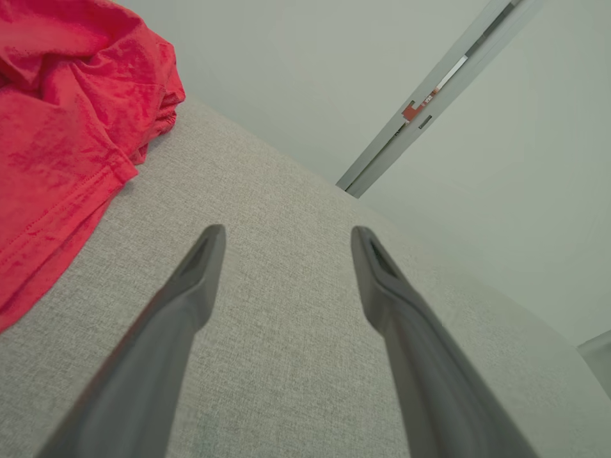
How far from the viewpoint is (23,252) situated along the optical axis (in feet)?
0.489

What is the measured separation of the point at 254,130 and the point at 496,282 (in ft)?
2.673

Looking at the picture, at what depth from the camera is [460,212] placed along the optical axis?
832mm

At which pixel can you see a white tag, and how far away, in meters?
(458, 65), 0.641 meters

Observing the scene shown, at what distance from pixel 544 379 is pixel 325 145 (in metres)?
0.577

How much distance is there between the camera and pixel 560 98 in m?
0.658

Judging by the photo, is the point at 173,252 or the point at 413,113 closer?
the point at 173,252

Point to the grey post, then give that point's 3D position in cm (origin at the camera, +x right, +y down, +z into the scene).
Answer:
(378, 153), at (17.5, -18.3, 75.8)

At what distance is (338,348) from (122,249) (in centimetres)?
17.8

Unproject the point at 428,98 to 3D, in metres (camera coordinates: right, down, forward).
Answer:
(0.264, -0.282, 0.677)

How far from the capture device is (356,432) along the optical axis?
0.714 ft

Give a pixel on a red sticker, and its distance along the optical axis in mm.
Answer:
[412, 112], 694 mm

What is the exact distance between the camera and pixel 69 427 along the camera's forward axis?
0.048 m

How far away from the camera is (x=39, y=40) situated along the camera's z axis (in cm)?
17.8

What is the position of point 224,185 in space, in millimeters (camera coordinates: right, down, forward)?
(-80, -44, 304)

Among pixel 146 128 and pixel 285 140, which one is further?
pixel 285 140

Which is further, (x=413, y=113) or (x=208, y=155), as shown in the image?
(x=413, y=113)

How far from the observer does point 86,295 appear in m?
0.170

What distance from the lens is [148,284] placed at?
7.69 inches
